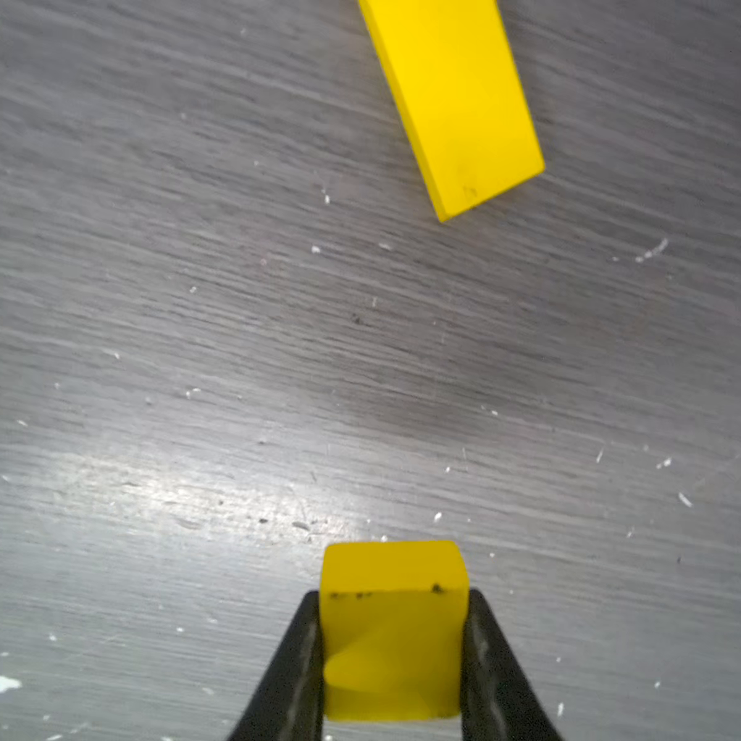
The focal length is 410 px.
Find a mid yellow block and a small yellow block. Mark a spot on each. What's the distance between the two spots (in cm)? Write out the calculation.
Mid yellow block: at (440, 42), depth: about 10.5 cm
Small yellow block: at (391, 588), depth: about 8.0 cm
Gap across the image: about 11.8 cm
Depth gap = 10.5 - 8.0 = 2.5 cm
Total distance = sqrt(gap across the image^2 + depth gap^2) = sqrt(11.8^2 + 2.5^2) = 12.1 cm
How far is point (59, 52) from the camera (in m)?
0.114
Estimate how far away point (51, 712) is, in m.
0.158
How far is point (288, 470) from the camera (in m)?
0.143
